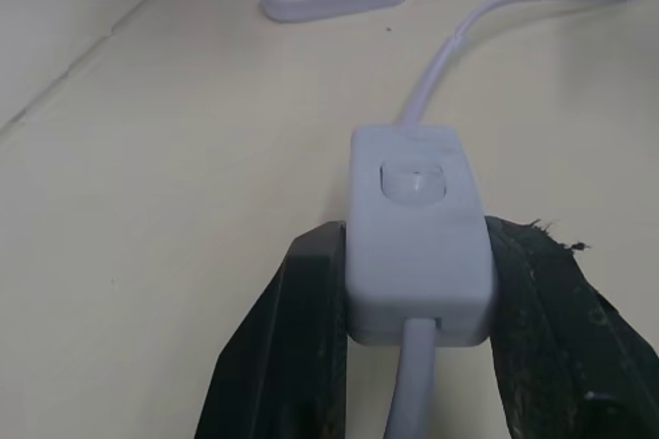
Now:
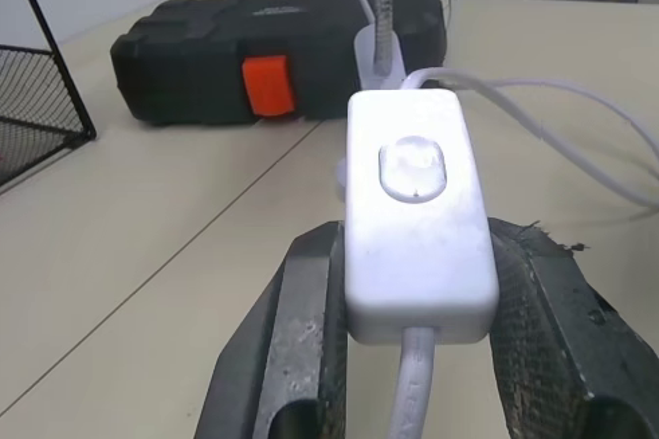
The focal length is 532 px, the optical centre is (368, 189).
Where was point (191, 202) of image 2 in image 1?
[50, 31]
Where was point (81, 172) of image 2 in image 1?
out of view
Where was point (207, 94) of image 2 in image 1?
out of view
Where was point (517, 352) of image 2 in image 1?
on the gripper
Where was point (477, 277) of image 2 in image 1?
moved
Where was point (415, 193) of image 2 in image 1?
moved
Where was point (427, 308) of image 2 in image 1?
moved
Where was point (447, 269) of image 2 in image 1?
moved
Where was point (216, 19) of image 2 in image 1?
out of view
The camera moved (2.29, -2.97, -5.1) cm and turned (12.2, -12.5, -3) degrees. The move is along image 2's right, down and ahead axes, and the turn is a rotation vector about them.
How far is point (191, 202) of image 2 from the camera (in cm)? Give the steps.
Match in image 1: (50, 31)
Lens distortion: small
Corrected for the turn = (50, 31) rotated by (-12.2, 12.5, 3) degrees = (205, 146)
Parallax in y = 146 - 202 = -56 px
Pixels from centre = 146 - 189 = -43 px
Depth = (focal length * move down - pixels from centre * move ahead) / parallax = (532 * (-2.97) - (-43) * (-5.1)) / (-56) = (-1580.04 - 219.3) / (-56) = -1799.34 / (-56) = 32.1 cm
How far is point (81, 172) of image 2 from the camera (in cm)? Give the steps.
Match in image 1: out of view, so can't triangulate
Depth: about 35.3 cm
